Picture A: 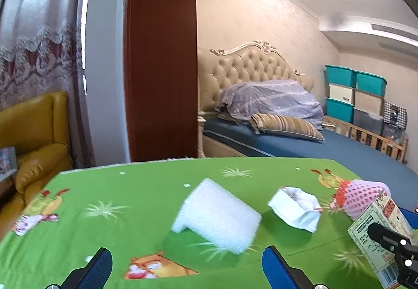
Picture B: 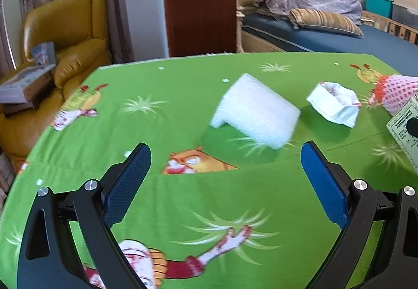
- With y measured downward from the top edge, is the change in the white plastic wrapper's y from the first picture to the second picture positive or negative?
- negative
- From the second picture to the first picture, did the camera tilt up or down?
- up
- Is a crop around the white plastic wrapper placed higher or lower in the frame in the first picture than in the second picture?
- lower
